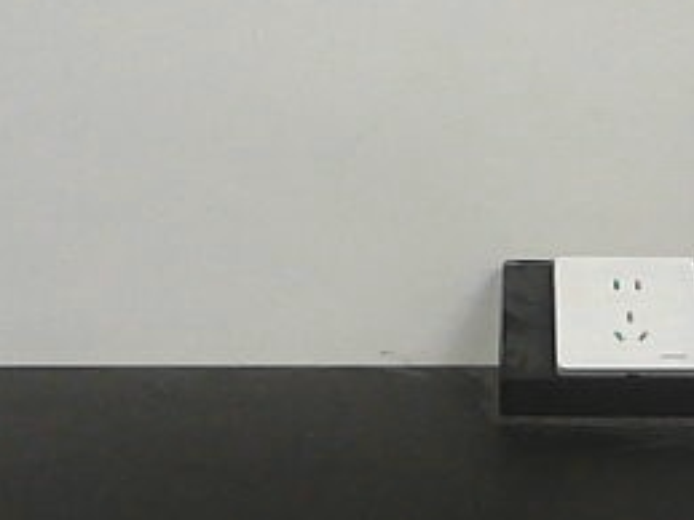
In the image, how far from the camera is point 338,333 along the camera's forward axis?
2.721 ft

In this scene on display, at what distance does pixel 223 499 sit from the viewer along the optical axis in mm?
648

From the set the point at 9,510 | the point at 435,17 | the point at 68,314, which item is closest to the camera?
the point at 9,510

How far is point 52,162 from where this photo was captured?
2.700ft

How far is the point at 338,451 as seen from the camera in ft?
2.292

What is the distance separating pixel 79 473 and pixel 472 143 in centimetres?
29.1

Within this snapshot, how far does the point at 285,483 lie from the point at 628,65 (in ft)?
1.037

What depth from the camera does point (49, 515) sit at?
64.3cm

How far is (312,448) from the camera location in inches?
27.73

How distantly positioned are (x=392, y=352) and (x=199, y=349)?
0.120 meters

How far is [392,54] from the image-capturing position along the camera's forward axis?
78.2 cm

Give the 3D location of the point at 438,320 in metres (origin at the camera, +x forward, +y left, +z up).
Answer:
(0.819, -0.056, -0.038)

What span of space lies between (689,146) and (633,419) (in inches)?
6.82

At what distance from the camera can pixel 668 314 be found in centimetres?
74.0

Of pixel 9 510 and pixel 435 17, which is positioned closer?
pixel 9 510

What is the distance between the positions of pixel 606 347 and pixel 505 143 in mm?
142

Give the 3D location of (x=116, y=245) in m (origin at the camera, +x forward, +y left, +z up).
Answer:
(0.832, 0.138, 0.009)

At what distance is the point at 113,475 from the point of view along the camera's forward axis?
0.683 meters

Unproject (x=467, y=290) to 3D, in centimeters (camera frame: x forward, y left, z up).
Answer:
(81.3, -7.4, -1.9)

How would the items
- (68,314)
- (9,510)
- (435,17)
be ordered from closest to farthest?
(9,510)
(435,17)
(68,314)

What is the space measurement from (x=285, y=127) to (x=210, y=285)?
11.0 cm

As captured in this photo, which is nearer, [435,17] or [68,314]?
[435,17]
